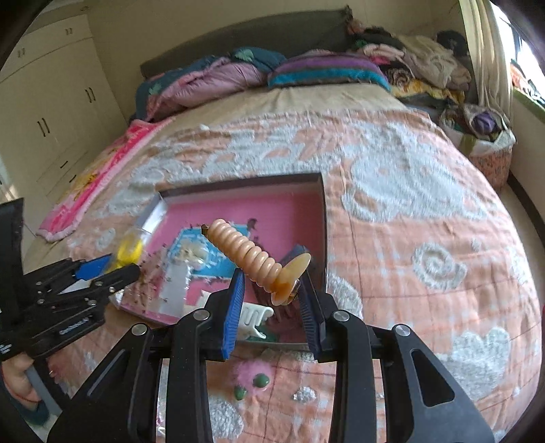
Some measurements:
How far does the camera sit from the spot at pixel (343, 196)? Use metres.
0.294 meters.
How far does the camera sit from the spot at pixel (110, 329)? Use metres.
0.209 meters.
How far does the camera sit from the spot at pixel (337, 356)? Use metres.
0.063 meters.
